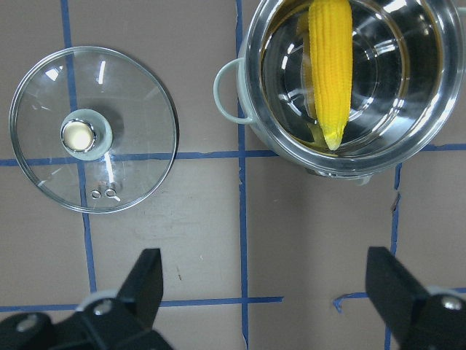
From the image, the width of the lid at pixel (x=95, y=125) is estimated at 9.4 inches.
